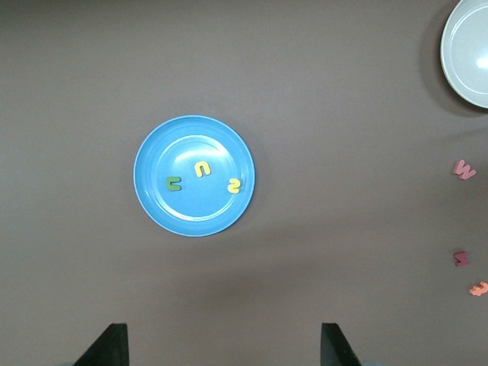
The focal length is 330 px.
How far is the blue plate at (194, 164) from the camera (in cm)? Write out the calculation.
Real span ≈ 19.8 cm
Edge pixels: (194, 115), (194, 236)
Span in the image = 236 - 115 = 121 px
Depth = focal length × real span / span in the image = 330 × 19.8 / 121 = 54.0 cm
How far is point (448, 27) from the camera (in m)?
0.525
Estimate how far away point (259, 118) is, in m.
0.548
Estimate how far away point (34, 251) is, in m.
0.566
